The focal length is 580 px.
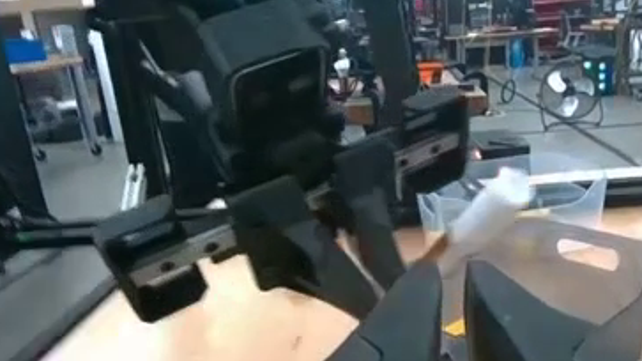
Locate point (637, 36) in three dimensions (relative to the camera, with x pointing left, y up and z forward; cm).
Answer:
(-243.3, 111.6, 411.2)

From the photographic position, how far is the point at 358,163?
10.53 inches

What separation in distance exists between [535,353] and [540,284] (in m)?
0.454

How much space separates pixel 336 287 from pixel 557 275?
30.6 centimetres

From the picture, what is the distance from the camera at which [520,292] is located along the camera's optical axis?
3.28 inches

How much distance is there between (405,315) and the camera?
7.8 cm

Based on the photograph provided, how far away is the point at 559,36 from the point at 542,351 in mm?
4640

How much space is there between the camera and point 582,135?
3.527m

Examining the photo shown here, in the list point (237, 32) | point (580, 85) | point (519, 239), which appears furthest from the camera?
point (580, 85)

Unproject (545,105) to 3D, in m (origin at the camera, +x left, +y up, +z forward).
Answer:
(-1.607, 0.540, 3.907)

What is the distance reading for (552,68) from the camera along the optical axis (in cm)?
422.8

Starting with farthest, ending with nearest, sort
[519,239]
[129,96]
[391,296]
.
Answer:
[129,96] > [519,239] > [391,296]

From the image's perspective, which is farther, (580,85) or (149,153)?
(580,85)

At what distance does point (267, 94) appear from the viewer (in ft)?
0.827

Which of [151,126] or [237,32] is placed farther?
[151,126]

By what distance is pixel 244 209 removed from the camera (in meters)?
0.259

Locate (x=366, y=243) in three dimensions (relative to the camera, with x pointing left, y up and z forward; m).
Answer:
(-0.021, -0.028, 0.255)

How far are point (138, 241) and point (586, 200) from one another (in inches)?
19.98

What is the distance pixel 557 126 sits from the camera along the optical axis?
3.803 metres

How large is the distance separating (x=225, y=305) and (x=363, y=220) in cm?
37.2

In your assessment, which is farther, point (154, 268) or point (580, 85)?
point (580, 85)

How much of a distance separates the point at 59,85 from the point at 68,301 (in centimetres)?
381.3

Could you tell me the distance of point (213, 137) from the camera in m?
0.265
